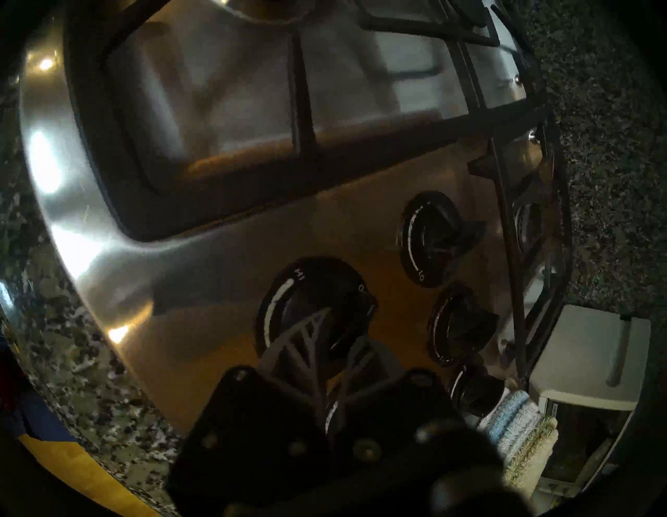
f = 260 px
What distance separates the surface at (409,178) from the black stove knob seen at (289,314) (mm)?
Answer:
117
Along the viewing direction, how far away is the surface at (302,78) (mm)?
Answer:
98
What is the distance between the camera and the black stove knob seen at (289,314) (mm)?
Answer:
117
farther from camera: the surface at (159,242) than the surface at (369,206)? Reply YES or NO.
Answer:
NO
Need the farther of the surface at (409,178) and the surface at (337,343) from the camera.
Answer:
surface at (409,178)
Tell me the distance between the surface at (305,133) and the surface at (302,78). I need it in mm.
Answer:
23
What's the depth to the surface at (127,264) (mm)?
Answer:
90
